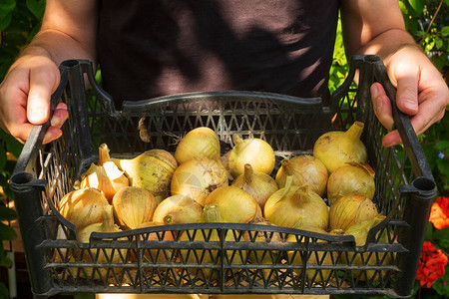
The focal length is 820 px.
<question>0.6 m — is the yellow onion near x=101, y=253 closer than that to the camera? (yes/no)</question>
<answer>No.</answer>
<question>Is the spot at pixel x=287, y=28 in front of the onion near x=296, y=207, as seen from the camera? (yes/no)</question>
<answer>No.</answer>
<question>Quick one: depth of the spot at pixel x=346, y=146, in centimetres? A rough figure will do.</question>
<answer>About 101 cm.</answer>
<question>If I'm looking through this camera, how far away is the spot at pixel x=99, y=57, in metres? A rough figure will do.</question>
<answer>About 1.22 m.</answer>
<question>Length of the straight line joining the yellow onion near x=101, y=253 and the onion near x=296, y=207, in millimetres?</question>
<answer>About 219 mm.</answer>
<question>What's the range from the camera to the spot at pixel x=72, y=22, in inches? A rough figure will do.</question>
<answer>About 47 in.</answer>
